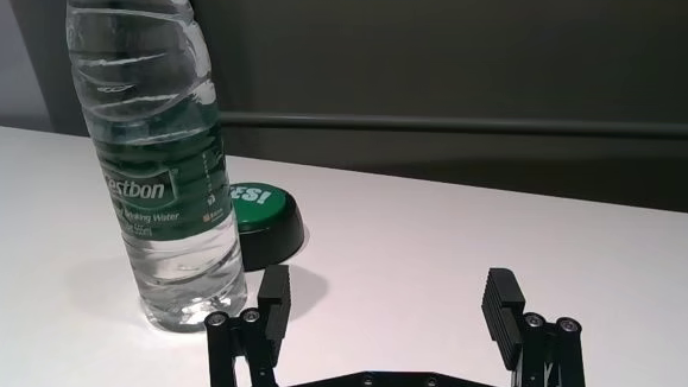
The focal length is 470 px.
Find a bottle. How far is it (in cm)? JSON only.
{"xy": [165, 158], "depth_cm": 21.5}
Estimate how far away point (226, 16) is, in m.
0.87
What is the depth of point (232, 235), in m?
0.26
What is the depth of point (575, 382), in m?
0.13
